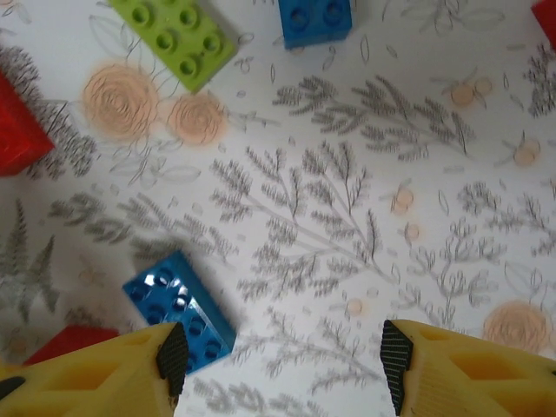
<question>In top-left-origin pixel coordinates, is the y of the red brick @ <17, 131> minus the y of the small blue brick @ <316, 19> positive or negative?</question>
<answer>Positive</answer>
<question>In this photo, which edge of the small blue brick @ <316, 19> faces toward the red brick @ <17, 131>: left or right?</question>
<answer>Left</answer>
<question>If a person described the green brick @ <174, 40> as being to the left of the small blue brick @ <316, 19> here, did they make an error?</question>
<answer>No</answer>
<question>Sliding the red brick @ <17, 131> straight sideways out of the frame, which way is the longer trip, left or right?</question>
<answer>Right</answer>
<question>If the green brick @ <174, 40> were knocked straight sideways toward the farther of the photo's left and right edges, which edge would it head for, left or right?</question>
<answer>Right</answer>
